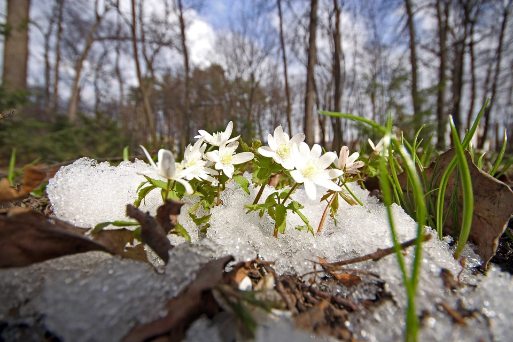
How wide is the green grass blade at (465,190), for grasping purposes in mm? About 5 mm
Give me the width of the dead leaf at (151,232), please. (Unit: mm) About 12 mm
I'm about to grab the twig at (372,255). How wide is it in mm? About 4 mm
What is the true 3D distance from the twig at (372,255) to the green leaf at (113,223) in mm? About 143 mm
